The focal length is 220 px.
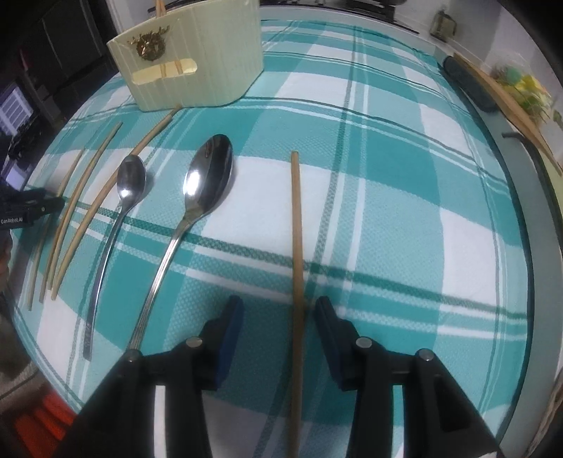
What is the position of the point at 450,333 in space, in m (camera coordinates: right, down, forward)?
(0.125, 0.065, 0.109)

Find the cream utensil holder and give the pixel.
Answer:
(190, 60)

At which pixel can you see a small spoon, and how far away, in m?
(123, 197), 0.146 m

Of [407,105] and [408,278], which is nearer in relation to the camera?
[408,278]

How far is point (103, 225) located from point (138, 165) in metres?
0.07

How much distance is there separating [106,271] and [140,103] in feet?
0.72

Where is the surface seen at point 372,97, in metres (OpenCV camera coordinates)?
(0.116, -0.178, 0.201)

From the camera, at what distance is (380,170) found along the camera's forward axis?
0.16m

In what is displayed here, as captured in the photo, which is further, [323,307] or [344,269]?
[344,269]

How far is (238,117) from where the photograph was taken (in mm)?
188

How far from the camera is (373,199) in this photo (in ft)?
0.49

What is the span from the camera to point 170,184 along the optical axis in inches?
6.32

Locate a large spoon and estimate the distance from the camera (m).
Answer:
(201, 197), 0.140 m

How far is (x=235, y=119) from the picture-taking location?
0.613 feet

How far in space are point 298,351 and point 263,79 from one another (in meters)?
0.29

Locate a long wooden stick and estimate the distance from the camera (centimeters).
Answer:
[297, 246], 13.8 centimeters

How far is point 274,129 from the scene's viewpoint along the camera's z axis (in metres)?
0.18

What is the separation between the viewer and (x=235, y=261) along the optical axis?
136mm

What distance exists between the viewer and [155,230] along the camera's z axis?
146mm

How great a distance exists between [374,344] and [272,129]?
183mm

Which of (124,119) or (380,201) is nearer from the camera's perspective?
(380,201)
